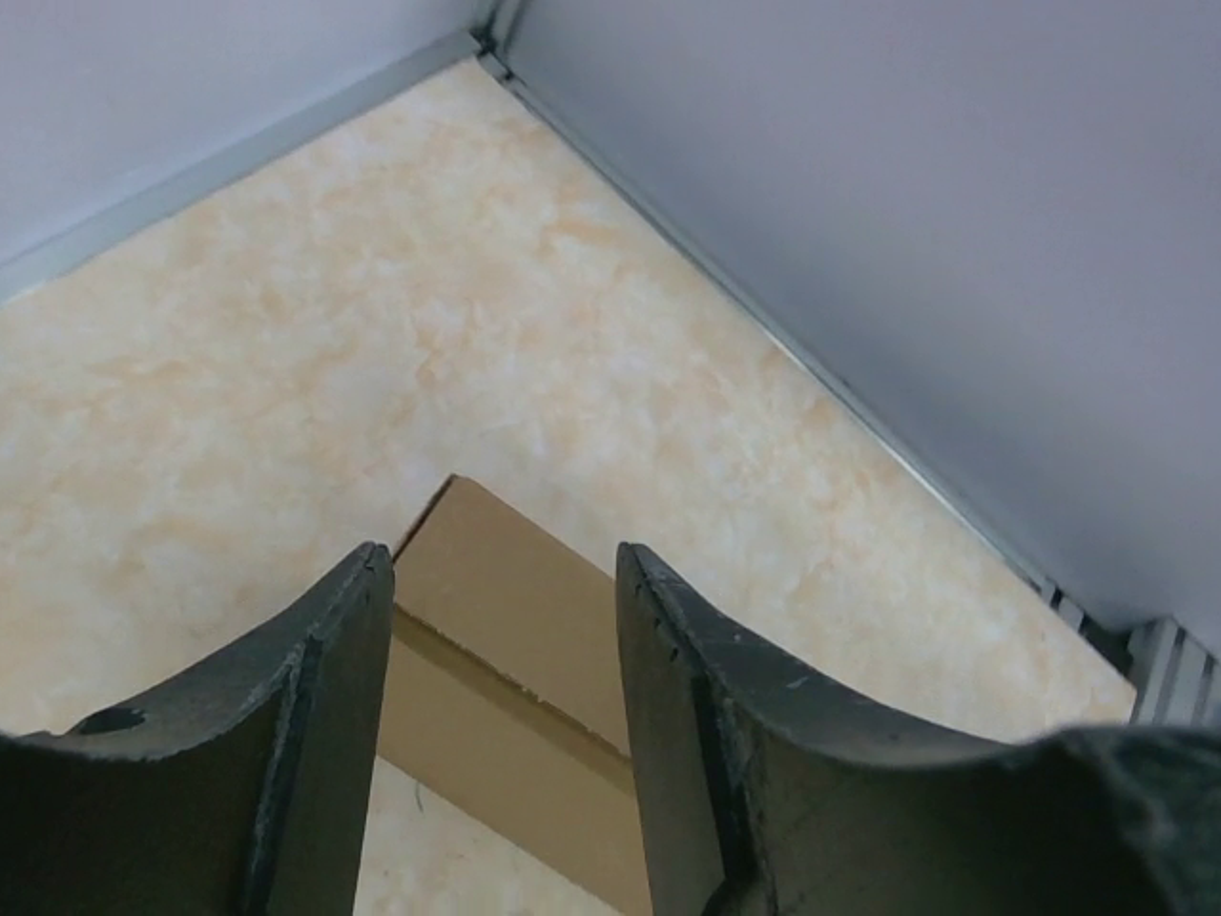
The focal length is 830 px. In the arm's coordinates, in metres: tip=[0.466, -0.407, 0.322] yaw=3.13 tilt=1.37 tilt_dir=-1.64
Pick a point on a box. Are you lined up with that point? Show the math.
Box: pixel (502, 707)
Where the gripper would land if lowered straight down: (328, 777)
Gap right in the image ≈ 0.035 m
Gap up in the image ≈ -0.001 m
Image right, in the arm's axes = (cos(yaw), sin(yaw)) = (cos(3.13), sin(3.13)) = (-1.000, 0.012)
Image up, in the arm's axes = (-sin(yaw), cos(yaw)) = (-0.012, -1.000)
Move = gap right × image right + gap up × image up = 0.035 × (-1.000, 0.012) + (-0.001) × (-0.012, -1.000) = (-0.035, 0.001) m
Target = tip + move = (0.466, -0.407) + (-0.035, 0.001) = (0.431, -0.406) m
Distance to move = √((-0.035)² + 0.001²) = 0.035 m
Lined up (within 0.02 m)? 0.035 ≥ 0.02, so no
